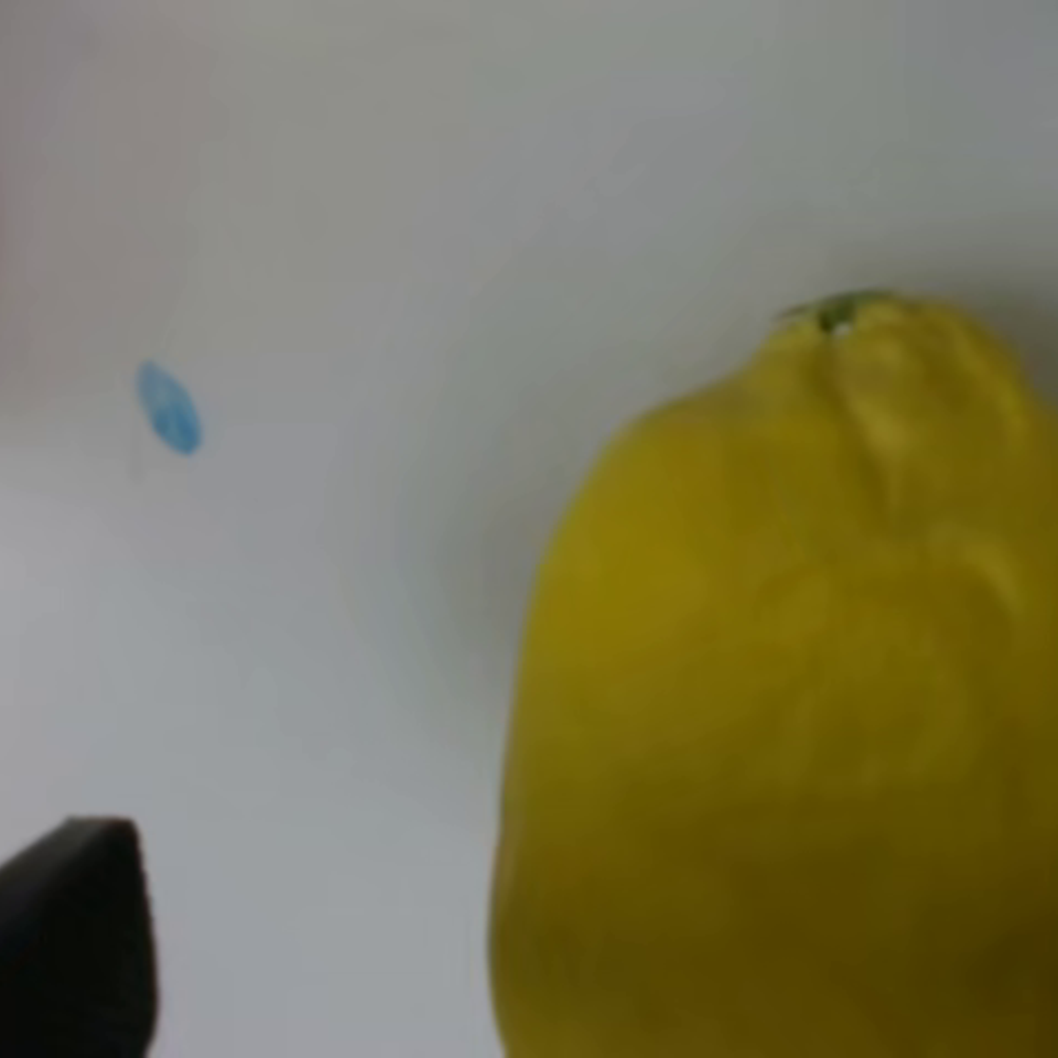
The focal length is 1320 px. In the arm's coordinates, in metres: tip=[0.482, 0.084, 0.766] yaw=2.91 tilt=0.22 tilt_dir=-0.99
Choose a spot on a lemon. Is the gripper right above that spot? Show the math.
Lemon: pixel (840, 728)
Spot straight below the gripper: (662, 879)
Offset right in the image ≈ 0.015 m
Offset up in the image ≈ 0.019 m
Image right, in the arm's axes = (cos(yaw), sin(yaw)) = (cos(2.91), sin(2.91)) = (-0.973, 0.230)
Image up, in the arm's axes = (-sin(yaw), cos(yaw)) = (-0.230, -0.973)
Move = offset right · image right + offset up · image up = 0.015 · (-0.973, 0.230) + 0.019 · (-0.230, -0.973) = (-0.019, -0.015) m
Goal = tip + move = (0.482, 0.084) + (-0.019, -0.015) = (0.463, 0.069) m
Distance to move = √((-0.019)² + (-0.015)²) = 0.024 m
Lined up (within 0.02 m)? 0.024 ≥ 0.02, so no
